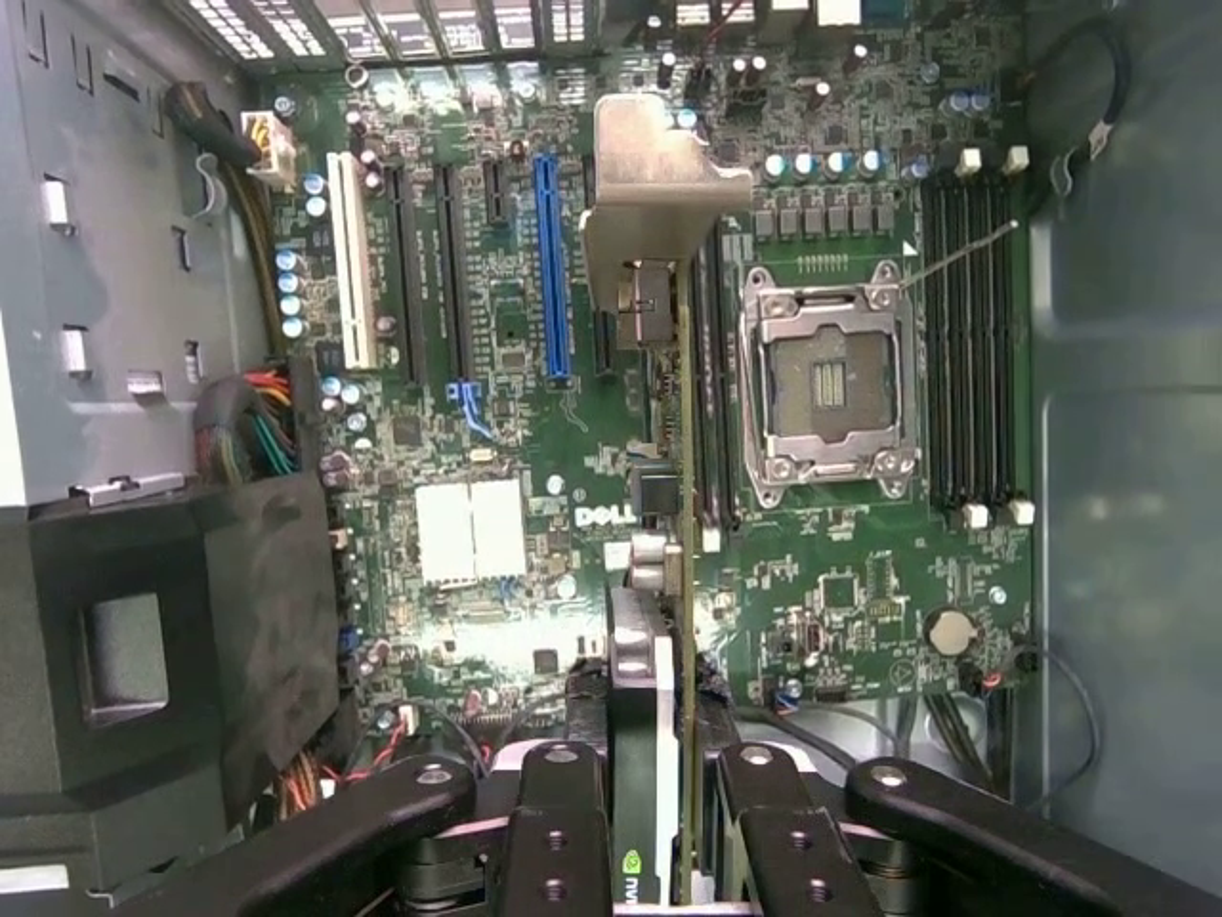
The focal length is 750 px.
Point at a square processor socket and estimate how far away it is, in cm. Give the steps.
Pixel: (825, 352)
Endpoints: (823, 288), (832, 482)
Apparent size = sqrt((832 - 823)**2 + (482 - 288)**2) = 194 px
Actual size ~ 8.4 cm
Distance = focal length * actual size / apparent size = 750 * 8.4 / 194 = 32.5 cm
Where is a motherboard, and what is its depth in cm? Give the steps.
Pixel: (506, 459)
Endpoints: (320, 388), (1026, 347)
Apparent size = sqrt((1026 - 320)**2 + (388 - 347)**2) = 707 px
Actual size ~ 30.3 cm
Distance = focal length * actual size / apparent size = 750 * 30.3 / 707 = 32.1 cm
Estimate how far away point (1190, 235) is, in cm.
24.2
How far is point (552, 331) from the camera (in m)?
0.317
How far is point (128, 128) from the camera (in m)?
0.230
